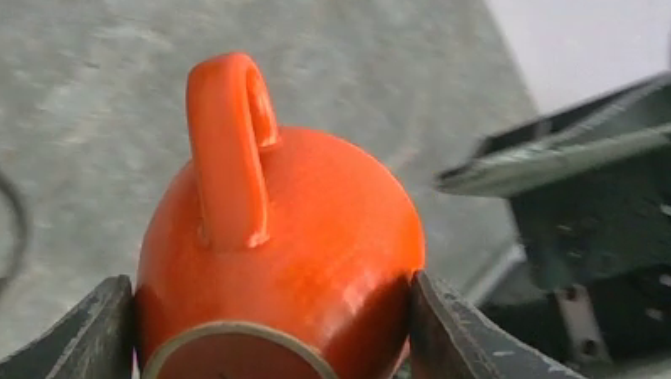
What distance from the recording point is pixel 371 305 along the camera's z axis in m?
0.132

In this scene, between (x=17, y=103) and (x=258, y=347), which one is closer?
(x=258, y=347)

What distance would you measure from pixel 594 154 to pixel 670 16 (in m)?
0.556

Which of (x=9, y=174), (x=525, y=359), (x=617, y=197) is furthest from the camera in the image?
(x=9, y=174)

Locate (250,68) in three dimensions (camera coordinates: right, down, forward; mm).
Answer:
(-17, -24, 142)

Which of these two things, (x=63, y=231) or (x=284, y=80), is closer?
(x=63, y=231)

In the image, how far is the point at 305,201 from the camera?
139 millimetres

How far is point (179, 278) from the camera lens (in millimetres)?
127

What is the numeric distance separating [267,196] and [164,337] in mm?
32

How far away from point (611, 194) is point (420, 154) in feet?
1.123

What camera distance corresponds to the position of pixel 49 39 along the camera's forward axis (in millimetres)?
383

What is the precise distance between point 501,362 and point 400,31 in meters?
0.558

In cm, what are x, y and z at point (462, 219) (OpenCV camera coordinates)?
(10.5, 2.6, 61.5)

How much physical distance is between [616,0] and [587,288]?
21.48 inches

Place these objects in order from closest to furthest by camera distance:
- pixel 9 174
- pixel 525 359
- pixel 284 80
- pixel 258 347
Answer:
pixel 525 359
pixel 258 347
pixel 9 174
pixel 284 80

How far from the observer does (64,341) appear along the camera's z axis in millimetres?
101

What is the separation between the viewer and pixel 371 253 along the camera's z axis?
137 mm

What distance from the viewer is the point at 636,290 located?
0.852 ft

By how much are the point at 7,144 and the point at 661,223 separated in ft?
0.950

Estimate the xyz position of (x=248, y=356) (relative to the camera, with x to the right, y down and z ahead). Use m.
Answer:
(-0.015, 0.028, 0.122)

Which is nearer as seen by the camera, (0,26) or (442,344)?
(442,344)

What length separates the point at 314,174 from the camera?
14.5 centimetres

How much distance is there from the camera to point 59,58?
38.4 centimetres
